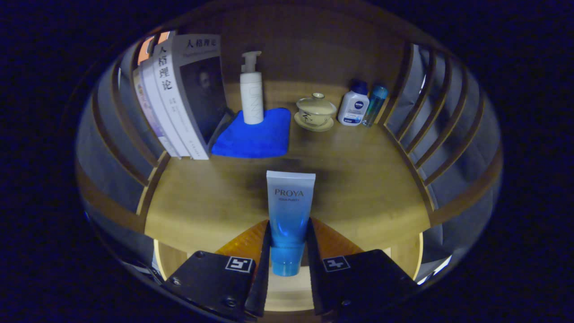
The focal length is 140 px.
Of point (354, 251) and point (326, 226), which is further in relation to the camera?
point (326, 226)

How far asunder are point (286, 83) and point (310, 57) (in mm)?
86

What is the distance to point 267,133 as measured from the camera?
244mm

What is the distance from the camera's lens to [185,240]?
0.397 ft

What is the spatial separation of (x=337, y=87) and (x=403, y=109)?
0.604 ft

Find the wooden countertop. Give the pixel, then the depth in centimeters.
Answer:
(358, 179), 20.9 centimeters

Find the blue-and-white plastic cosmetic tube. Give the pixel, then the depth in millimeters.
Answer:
[289,215], 123 millimeters

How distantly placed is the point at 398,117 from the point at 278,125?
30.6 cm

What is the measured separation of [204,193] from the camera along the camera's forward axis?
17.2 cm

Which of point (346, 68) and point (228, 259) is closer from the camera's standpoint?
point (228, 259)

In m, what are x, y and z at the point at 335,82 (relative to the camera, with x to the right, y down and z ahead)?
(0.096, -0.199, 0.253)

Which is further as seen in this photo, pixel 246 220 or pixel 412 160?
pixel 412 160

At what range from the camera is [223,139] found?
0.222m

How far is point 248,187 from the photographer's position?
0.615 ft

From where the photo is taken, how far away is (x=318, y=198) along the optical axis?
0.603ft

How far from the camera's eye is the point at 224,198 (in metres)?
0.172

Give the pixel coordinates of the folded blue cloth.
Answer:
(254,134)

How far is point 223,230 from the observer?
0.467ft

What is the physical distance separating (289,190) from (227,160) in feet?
0.459

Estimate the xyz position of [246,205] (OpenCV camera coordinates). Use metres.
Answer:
(-0.056, 0.062, 0.169)
